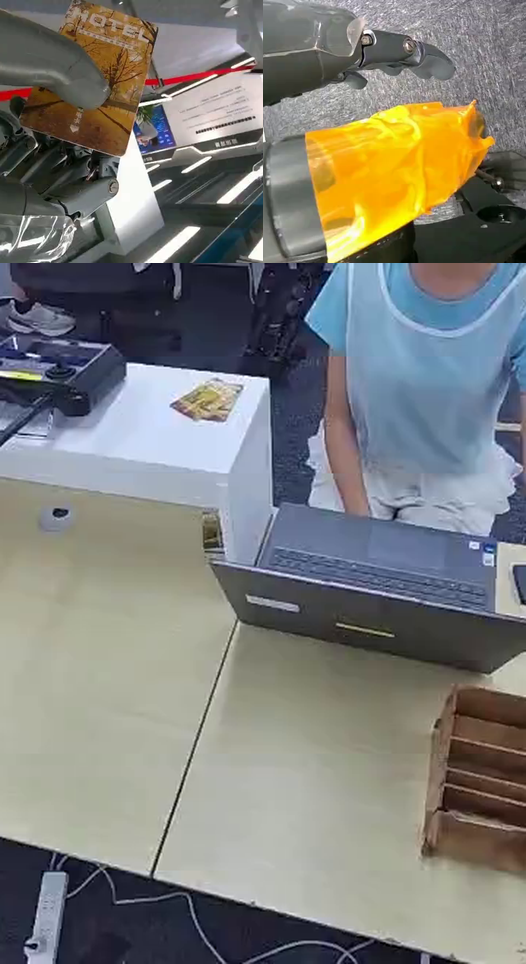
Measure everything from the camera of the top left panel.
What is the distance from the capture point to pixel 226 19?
3336 millimetres

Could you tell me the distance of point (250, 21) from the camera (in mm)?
2798

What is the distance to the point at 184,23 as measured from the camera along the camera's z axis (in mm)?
2943

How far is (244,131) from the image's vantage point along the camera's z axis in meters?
6.14

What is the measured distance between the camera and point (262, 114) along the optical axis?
5.78m

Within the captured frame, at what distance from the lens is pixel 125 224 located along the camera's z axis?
340.4cm

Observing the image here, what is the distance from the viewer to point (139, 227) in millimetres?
3569

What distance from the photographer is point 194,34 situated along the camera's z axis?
342.3 centimetres

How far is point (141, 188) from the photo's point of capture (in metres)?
3.67

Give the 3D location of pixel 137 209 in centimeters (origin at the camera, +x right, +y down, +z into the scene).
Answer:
(8.4, 116.8, 357.7)
